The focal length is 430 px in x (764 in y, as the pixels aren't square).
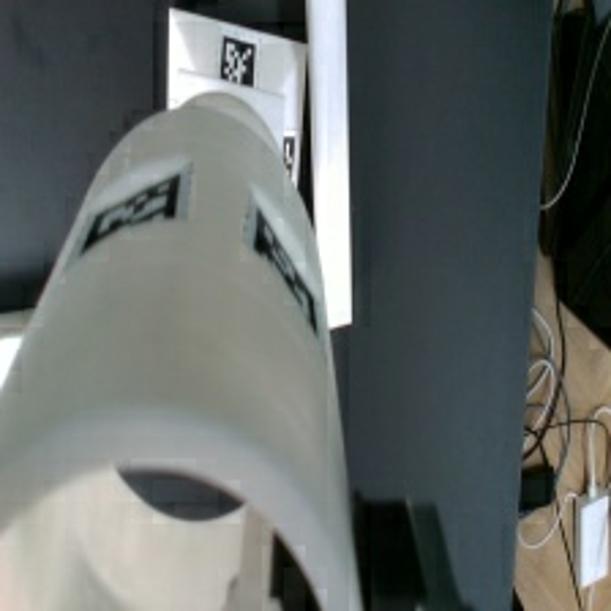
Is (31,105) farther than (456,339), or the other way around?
(456,339)

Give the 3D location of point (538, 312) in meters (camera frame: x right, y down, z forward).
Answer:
(0.561, 0.016, 1.062)

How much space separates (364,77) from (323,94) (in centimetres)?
4.4

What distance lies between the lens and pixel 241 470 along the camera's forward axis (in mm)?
61

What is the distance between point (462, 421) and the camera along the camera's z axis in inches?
13.81

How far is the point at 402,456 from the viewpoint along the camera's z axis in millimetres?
351

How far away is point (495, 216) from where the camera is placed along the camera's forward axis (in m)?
0.321

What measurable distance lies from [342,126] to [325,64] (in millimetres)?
23

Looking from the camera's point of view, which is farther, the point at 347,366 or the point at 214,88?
the point at 347,366

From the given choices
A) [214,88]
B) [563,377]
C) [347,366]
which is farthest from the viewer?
[563,377]

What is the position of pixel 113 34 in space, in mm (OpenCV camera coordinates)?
(-123, -94, 270)

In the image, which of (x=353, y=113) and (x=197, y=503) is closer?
(x=353, y=113)

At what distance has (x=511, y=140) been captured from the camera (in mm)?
312

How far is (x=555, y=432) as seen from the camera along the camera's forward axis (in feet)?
3.698

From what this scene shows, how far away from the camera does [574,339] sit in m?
1.089

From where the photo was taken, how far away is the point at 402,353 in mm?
333

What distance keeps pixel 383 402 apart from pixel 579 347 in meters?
0.982

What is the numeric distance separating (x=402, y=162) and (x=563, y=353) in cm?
97.9

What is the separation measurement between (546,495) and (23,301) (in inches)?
46.98

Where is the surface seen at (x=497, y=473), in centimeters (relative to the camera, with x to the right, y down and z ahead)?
(15.8, 8.2, 36.4)

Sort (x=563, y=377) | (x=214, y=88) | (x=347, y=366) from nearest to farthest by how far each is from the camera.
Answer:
1. (x=214, y=88)
2. (x=347, y=366)
3. (x=563, y=377)

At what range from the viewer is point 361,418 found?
34.0 cm
